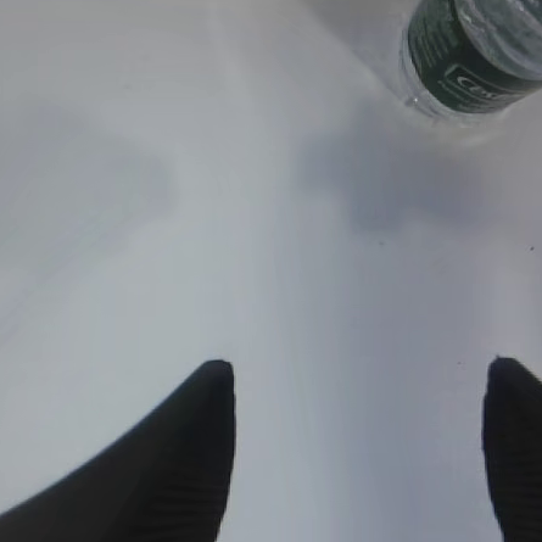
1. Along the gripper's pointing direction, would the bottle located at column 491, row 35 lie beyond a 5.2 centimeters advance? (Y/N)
Y
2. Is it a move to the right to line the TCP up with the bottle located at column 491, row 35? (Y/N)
Y
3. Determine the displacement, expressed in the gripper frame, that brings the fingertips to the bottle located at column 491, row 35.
4.3 centimeters right, 6.6 centimeters up and 10.4 centimeters forward
